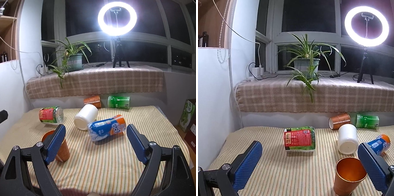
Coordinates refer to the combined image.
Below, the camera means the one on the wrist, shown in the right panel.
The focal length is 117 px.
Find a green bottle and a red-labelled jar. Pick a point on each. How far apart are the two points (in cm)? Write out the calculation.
Green bottle: pixel (367, 121), depth ≈ 49.2 cm
Red-labelled jar: pixel (300, 140), depth ≈ 33.5 cm
Offset in the image plane ≈ 30.2 cm
Depth offset = 49.2 − 33.5 = 15.7 cm
Straight-line distance = √(offset in the image plane² + depth offset²) = √(30.2² + 15.7²) = 34.0 cm
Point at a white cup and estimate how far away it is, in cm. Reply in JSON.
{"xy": [347, 139], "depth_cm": 33.6}
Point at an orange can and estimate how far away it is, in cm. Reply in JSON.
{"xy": [340, 120], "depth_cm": 48.9}
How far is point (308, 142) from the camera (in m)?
0.334
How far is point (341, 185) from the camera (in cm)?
19.6
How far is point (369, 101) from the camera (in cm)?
51.7
